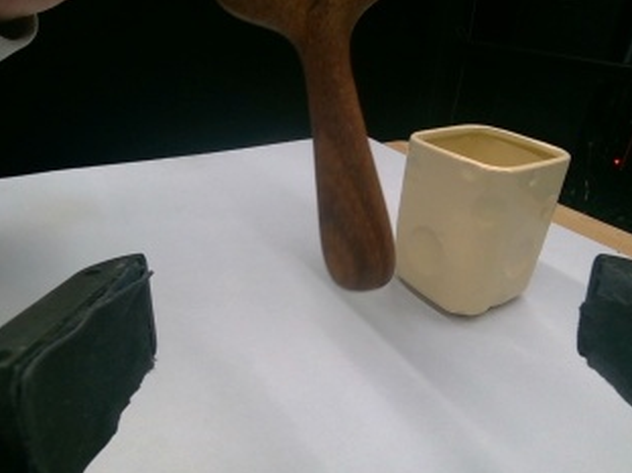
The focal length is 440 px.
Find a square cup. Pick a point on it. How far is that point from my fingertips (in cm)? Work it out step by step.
Where the fingertips would meet: at (363, 265), depth ≈ 11.2 cm
Square cup: at (478, 214), depth ≈ 25.7 cm
Forward = object depth - fingertip depth = 25.7 - 11.2 = 14.5 cm
Right of the fingertips ≈ 7.9 cm
Down from the fingertips ≈ -2.1 cm
Total distance = √(forward² + right² + down²) = √(14.5² + 7.9² + (-2.1)²) = 16.6 cm
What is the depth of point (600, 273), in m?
0.08
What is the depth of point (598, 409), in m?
0.24
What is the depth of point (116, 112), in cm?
74.8
